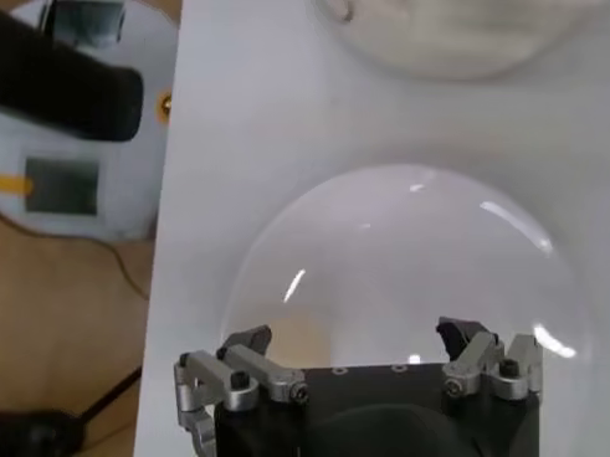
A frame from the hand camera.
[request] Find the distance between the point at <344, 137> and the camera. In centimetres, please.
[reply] 39.0 cm.
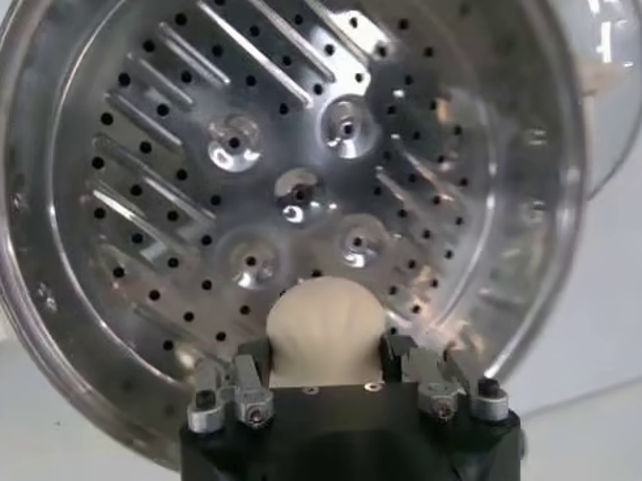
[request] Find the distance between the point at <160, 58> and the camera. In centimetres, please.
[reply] 23.4 cm.
